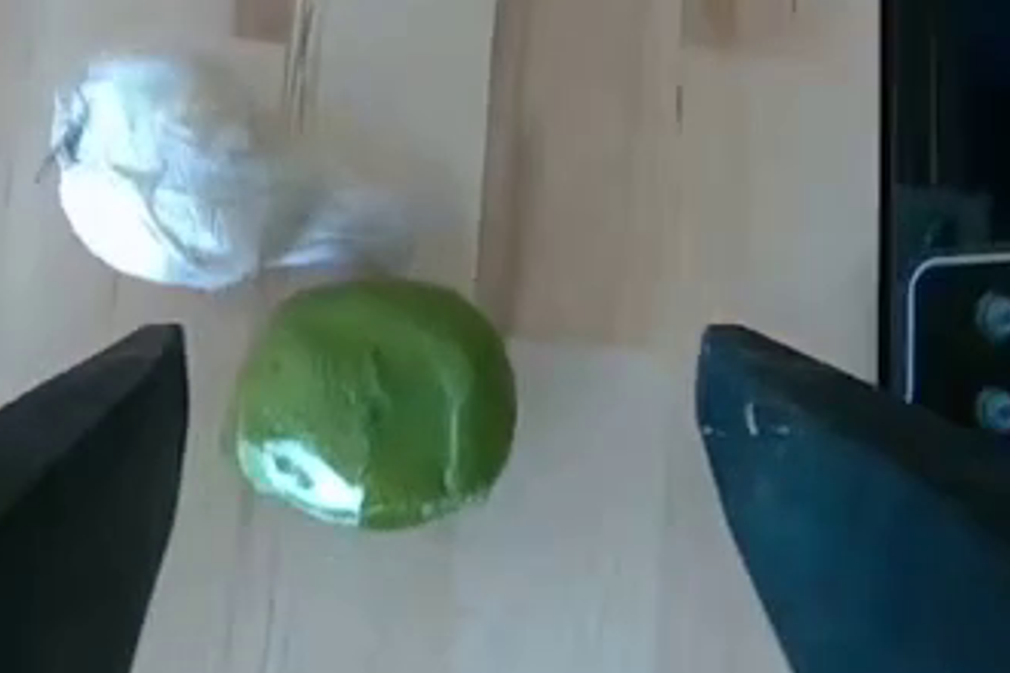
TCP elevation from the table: 9 cm
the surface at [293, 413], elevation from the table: 3 cm
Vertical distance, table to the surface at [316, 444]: 4 cm
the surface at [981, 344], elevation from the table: 3 cm
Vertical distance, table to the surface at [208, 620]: 0 cm
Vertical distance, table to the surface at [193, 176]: 4 cm
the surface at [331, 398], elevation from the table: 4 cm
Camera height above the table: 20 cm
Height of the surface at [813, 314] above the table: 0 cm
